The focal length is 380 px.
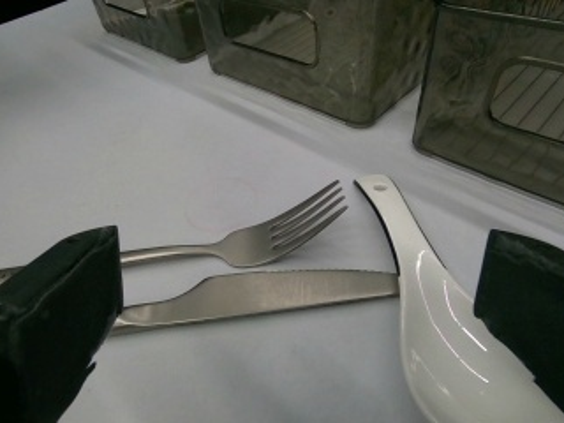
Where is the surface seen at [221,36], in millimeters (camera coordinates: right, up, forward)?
(-43, 123, 266)

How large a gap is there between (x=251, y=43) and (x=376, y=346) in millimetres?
203

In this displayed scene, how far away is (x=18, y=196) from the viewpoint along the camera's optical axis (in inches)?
8.72

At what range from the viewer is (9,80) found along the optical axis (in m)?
0.335

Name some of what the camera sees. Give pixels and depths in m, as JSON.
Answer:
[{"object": "fork", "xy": [238, 244], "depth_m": 0.179}, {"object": "spoon", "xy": [450, 326], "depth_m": 0.133}]

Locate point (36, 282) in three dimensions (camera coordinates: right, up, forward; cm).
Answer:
(-4.1, -1.2, 6.1)

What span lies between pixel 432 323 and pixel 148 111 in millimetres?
230

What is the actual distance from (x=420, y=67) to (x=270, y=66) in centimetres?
9.4

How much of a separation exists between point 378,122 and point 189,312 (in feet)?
0.512

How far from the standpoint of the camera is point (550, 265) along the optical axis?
0.073m

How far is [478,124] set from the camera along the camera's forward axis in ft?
0.599

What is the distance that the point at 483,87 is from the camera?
0.171m

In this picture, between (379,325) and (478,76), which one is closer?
(379,325)

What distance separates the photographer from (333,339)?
0.145 m

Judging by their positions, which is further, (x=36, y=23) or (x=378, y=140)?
(x=36, y=23)

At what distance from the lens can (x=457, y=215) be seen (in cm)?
18.0

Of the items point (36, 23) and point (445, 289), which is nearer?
point (445, 289)

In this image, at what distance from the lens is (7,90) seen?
1.053 feet
